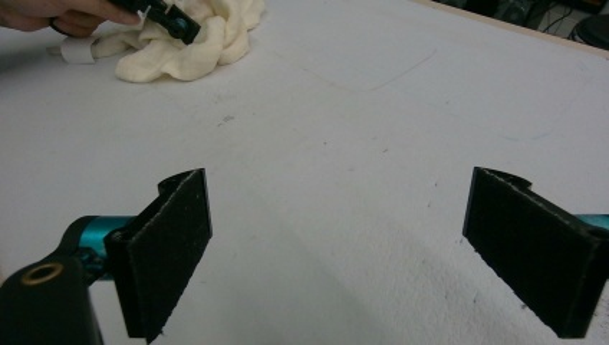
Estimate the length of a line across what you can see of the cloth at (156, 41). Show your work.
Actual size ≈ 16.4 cm
Endpoints: (93, 45), (248, 36)
Size in pixels = √((248 − 93)² + (45 − 36)²) = 155 px
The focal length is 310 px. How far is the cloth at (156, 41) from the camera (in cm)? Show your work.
Depth = focal length × actual size / size in pixels = 310 × 16.4 / 155 = 32.8 cm
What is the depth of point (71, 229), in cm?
7.0
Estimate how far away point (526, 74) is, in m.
0.299
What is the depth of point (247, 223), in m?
0.184
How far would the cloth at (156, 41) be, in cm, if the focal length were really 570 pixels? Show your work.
Depth = focal length × actual size / size in pixels = 570 × 16.4 / 155 = 60.3 cm
